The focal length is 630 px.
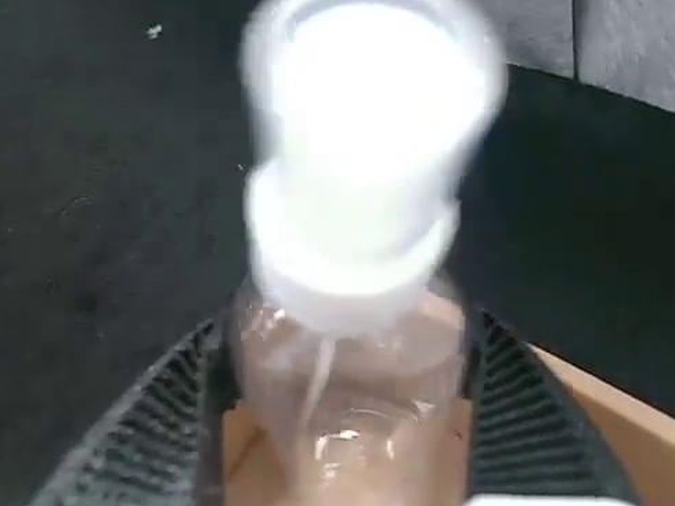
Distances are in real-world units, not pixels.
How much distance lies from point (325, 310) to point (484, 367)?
0.113 feet

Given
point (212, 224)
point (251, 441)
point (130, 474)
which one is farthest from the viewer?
point (212, 224)

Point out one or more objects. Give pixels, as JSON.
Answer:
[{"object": "clear bottle", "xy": [352, 451]}]

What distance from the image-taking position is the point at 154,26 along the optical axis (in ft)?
0.96

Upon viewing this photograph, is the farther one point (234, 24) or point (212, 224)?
point (234, 24)

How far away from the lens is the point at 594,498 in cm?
8.3

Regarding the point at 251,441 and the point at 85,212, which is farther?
the point at 85,212

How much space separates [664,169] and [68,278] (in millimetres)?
226

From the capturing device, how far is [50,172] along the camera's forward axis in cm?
24.1

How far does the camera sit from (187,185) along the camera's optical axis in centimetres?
23.8

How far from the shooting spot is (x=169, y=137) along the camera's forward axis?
9.92 inches

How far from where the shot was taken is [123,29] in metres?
0.29

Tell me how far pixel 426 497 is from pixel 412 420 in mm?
71

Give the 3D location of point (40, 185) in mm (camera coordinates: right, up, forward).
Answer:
(-111, 25, 237)

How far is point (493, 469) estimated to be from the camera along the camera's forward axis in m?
0.09

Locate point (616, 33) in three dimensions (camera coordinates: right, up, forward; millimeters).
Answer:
(129, 102, 287)

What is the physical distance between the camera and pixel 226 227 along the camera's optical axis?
22.7 centimetres

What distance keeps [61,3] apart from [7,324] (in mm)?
175
